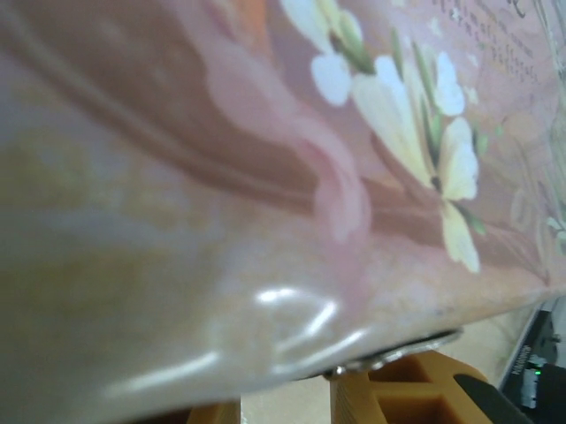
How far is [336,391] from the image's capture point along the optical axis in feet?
0.197

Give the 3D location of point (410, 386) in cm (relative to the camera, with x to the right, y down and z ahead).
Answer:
(2.3, 3.1, 5.9)

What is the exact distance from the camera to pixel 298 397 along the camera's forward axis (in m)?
0.169

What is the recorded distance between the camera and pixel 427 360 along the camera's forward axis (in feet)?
0.222

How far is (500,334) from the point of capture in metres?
0.331

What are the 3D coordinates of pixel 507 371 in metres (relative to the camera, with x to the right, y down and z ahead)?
(0.229, 0.163, 0.343)

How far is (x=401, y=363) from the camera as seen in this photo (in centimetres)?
6.9

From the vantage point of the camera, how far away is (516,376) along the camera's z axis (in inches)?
13.61

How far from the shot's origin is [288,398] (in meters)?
0.166

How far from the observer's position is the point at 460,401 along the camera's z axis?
55mm

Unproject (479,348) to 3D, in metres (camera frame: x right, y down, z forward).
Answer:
(0.178, 0.123, 0.303)

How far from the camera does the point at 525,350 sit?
35.8cm
